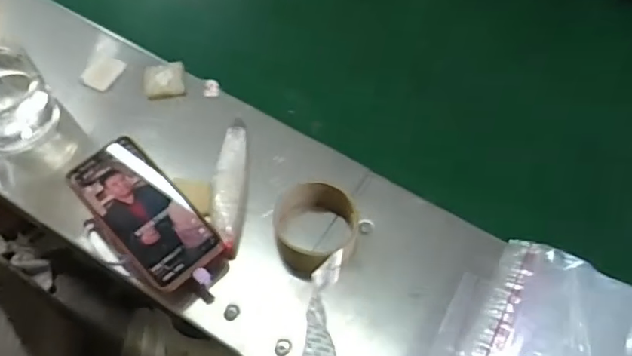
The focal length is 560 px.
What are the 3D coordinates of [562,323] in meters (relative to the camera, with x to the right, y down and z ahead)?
(0.220, 0.130, 0.499)

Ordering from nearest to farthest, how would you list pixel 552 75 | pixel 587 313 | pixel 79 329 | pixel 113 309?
1. pixel 587 313
2. pixel 552 75
3. pixel 79 329
4. pixel 113 309

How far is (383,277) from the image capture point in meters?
0.55

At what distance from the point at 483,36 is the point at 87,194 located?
510mm

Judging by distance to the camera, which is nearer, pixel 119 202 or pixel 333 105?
pixel 119 202

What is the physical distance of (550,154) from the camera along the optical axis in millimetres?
610

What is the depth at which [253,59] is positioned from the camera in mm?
900

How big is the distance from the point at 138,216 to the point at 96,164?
0.07m

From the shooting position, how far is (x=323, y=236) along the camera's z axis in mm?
558

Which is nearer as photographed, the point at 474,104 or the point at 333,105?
the point at 474,104

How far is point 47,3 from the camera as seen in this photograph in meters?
0.71

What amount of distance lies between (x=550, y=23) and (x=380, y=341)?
41.3 centimetres

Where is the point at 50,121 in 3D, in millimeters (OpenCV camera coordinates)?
(-300, -64, 621)

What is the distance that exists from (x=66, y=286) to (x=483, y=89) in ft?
3.24

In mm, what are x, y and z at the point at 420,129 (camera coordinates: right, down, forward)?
(140, -65, 766)

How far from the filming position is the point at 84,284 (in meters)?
1.22

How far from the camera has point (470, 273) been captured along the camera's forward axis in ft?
1.79

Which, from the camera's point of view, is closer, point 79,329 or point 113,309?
point 79,329

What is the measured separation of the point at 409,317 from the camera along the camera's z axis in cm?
52.8

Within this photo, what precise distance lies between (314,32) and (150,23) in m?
0.28

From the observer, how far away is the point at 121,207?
1.703 feet

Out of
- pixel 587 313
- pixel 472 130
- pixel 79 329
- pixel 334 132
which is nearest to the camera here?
pixel 587 313

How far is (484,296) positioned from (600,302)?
0.10 meters
